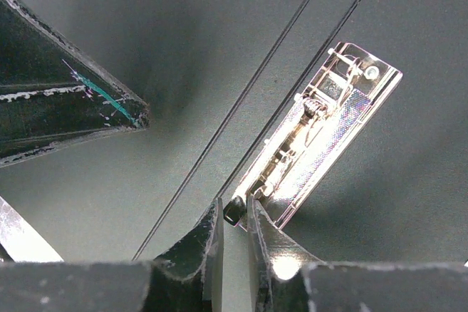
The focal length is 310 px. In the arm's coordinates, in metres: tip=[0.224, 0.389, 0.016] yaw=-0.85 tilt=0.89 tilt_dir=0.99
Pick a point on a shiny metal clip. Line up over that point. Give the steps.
Shiny metal clip: at (318, 136)
Where the gripper would land: (242, 204)
Offset right in the image: about 0.038 m
Offset up in the image: about 0.034 m
Image right, in the arm's axes = (cos(yaw), sin(yaw)) = (cos(-0.85), sin(-0.85)) = (0.660, -0.751)
Image up, in the arm's axes = (-sin(yaw), cos(yaw)) = (0.751, 0.660)
Move = offset right * image right + offset up * image up = 0.038 * (0.660, -0.751) + 0.034 * (0.751, 0.660) = (0.051, -0.006) m
Target = tip + move = (0.224, 0.389) + (0.051, -0.006) = (0.275, 0.383) m
Length of the move = sqrt(0.051^2 + (-0.006)^2) = 0.051 m
Lined up before the move (within 0.02 m)? 0.051 >= 0.02, so no
